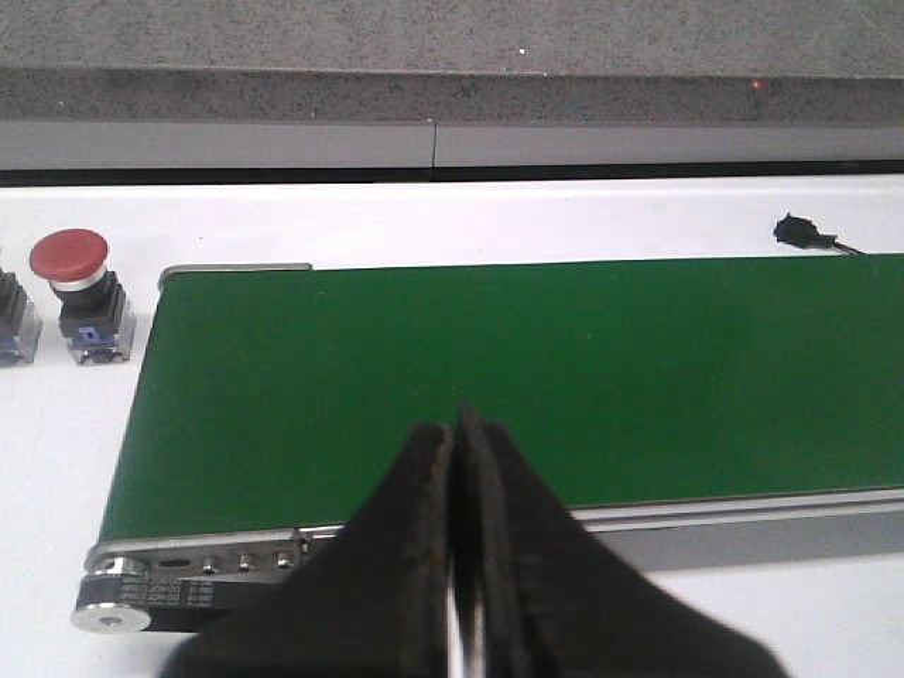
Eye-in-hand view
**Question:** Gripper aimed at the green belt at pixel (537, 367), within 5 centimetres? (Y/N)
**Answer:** N.

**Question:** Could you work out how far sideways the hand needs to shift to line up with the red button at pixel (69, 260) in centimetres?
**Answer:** Left: 19.5 centimetres.

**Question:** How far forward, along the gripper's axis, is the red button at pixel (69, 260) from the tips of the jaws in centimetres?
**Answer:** 25.5 centimetres.

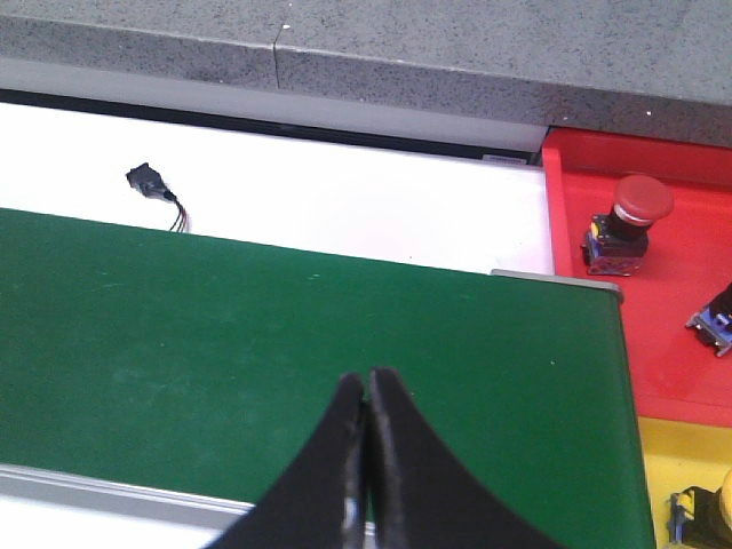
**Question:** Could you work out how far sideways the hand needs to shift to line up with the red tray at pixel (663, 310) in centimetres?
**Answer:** Right: 21.0 centimetres.

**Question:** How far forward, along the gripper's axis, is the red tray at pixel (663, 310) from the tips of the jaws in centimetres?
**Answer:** 25.8 centimetres.

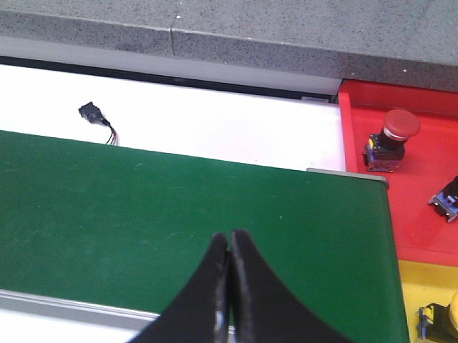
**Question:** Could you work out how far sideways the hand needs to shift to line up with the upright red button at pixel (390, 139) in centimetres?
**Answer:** Right: 17.1 centimetres.

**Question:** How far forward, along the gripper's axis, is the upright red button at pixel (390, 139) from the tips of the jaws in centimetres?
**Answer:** 25.8 centimetres.

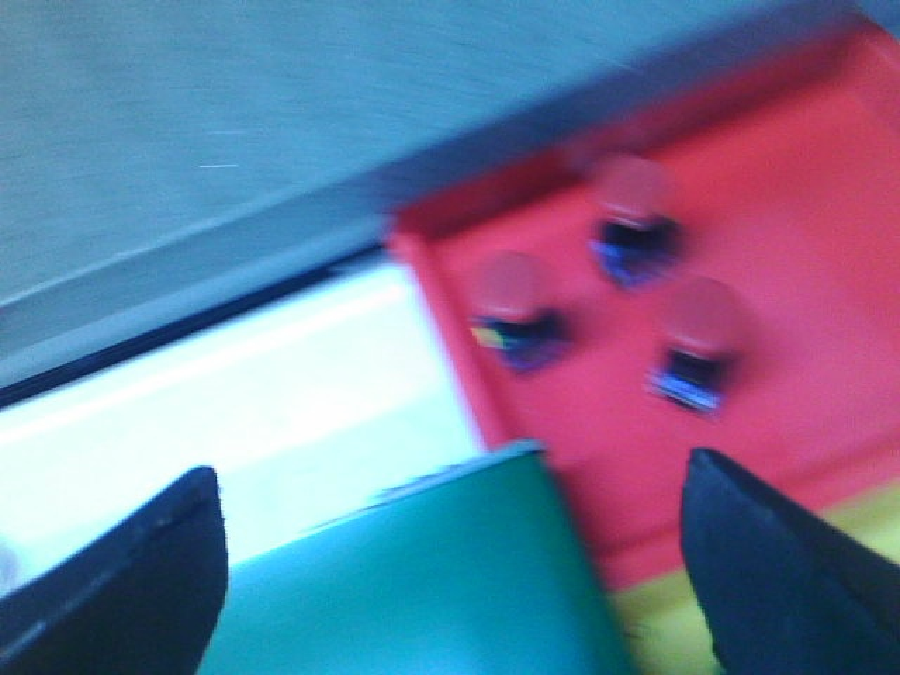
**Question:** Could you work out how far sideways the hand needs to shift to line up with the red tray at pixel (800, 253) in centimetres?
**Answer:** Right: 19.5 centimetres.

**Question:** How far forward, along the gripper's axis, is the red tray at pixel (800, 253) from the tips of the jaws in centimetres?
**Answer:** 27.3 centimetres.

